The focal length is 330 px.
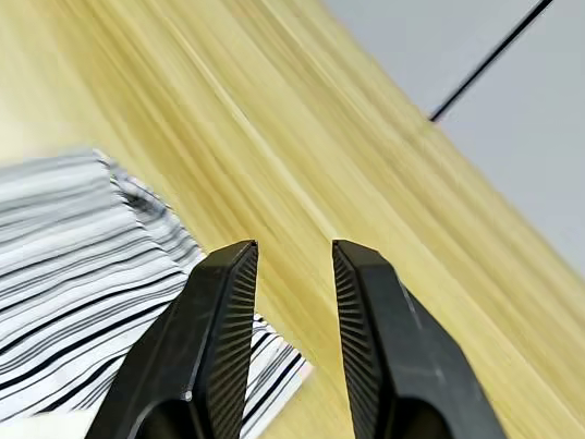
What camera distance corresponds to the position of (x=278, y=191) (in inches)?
12.78

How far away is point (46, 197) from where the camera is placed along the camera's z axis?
0.202m

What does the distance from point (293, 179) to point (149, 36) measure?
21.3 cm

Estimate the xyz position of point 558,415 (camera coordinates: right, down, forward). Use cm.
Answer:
(28.6, 21.1, 34.1)

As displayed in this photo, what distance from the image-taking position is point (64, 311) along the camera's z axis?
0.173 metres

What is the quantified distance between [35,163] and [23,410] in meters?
0.141

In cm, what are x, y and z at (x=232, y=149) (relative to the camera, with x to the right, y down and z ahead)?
(-5.8, -6.8, 32.5)

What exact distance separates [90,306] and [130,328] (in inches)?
0.92

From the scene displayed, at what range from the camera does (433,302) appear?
35.2cm

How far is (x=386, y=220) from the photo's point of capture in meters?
0.403

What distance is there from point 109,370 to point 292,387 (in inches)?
4.21

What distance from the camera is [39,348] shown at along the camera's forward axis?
0.159m

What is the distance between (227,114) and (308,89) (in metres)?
0.196

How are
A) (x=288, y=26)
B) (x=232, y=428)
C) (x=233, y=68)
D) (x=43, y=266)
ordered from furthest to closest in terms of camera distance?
1. (x=288, y=26)
2. (x=233, y=68)
3. (x=43, y=266)
4. (x=232, y=428)

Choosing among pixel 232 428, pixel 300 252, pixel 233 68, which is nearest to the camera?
pixel 232 428

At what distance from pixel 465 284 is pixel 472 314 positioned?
0.145 ft

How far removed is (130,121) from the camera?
0.276 meters

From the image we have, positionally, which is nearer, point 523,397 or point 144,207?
point 144,207

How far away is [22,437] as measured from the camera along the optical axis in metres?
0.138

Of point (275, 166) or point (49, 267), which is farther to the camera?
point (275, 166)

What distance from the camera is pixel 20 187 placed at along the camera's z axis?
197 mm

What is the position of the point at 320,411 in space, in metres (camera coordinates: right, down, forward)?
(0.018, 0.125, 0.212)

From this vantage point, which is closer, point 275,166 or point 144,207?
point 144,207
